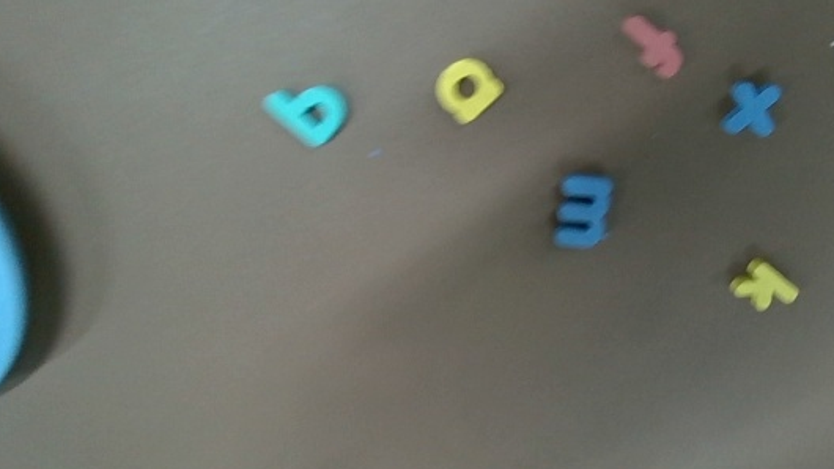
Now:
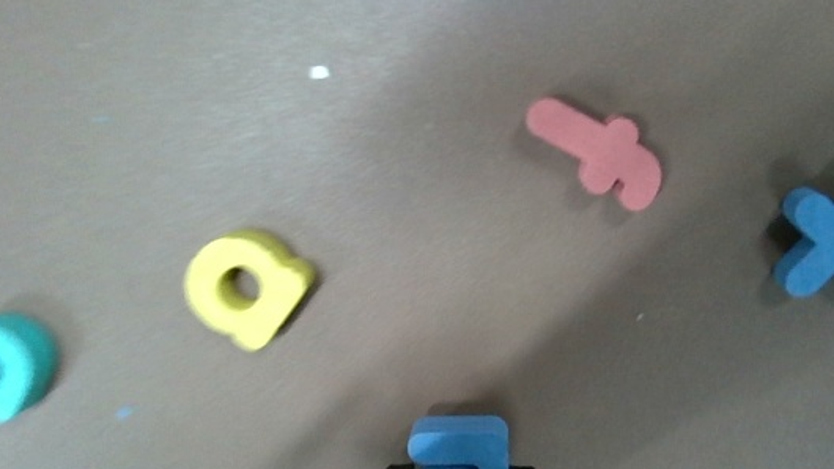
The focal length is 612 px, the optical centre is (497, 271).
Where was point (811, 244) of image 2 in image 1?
[740, 108]
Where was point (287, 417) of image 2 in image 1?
[467, 165]
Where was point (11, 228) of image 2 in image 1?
[345, 37]
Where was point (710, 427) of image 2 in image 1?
[678, 199]
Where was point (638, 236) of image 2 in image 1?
[663, 92]
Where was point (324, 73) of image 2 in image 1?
out of view
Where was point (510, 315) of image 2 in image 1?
[594, 124]
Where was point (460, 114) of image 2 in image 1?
[592, 16]
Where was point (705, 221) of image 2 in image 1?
[695, 89]
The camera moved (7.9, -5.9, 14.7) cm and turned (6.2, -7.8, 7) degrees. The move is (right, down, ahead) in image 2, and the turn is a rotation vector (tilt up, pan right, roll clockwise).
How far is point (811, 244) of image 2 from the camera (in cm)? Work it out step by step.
Match in image 1: (740, 108)
Lens distortion: small
Corrected for the turn = (740, 108) rotated by (-6.2, 7.8, -7) degrees = (815, 135)
Disparity in y = 135 − 244 = -109 px
Pixels from centre = 135 − 271 = -136 px
Depth = (focal length × move down − pixels from centre × move ahead) / disparity = (612 × (-5.9) − (-136) × 14.7) / (-109) = (-3610.8 − (-1999.2)) / (-109) = -1611.6 / (-109) = 14.8 cm
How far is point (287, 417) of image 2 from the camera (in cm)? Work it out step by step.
Match in image 1: (467, 165)
Lens distortion: small
Corrected for the turn = (467, 165) rotated by (-6.2, 7.8, -7) degrees = (542, 231)
Disparity in x = 542 − 287 = 255 px
Pixels from centre = 542 − 497 = 45 px
Depth = (focal length × move right − pixels from centre × move ahead) / disparity = (612 × 7.9 − 45 × 14.7) / 255 = (4834.8 − 661.5) / 255 = 4173.3 / 255 = 16.4 cm
